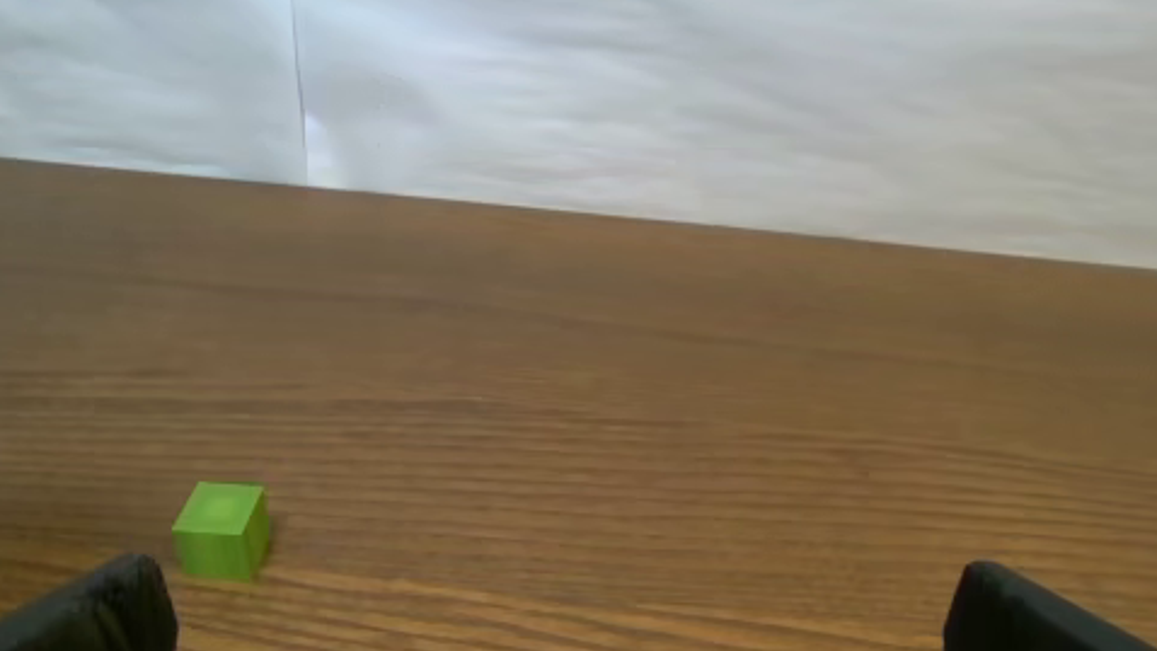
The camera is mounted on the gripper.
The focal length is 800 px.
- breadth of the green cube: 34 millimetres
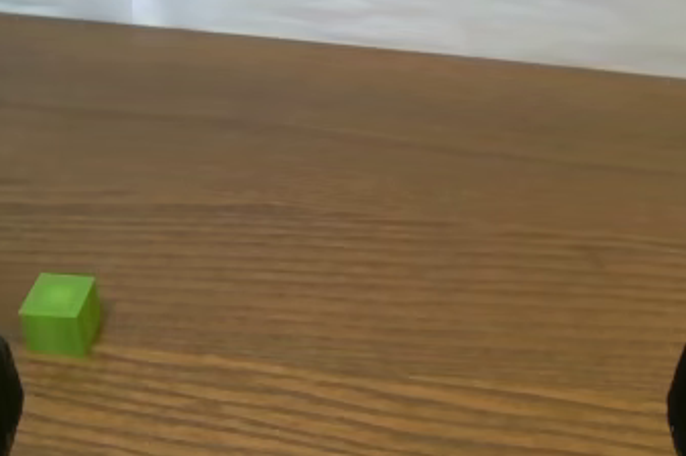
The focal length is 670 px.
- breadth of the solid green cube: 34 millimetres
